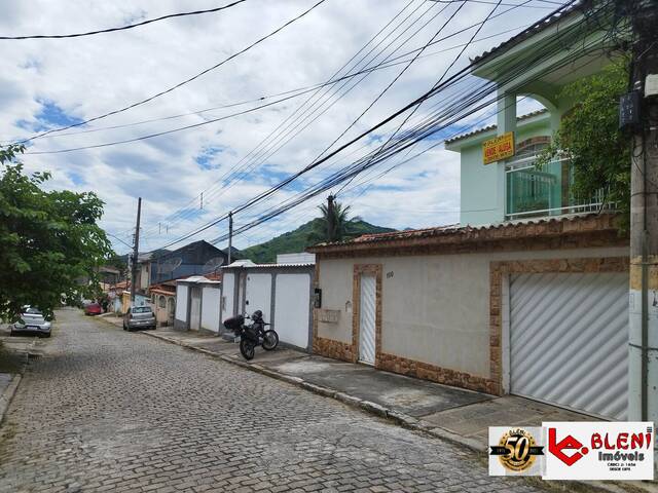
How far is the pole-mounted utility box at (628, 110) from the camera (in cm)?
457.8
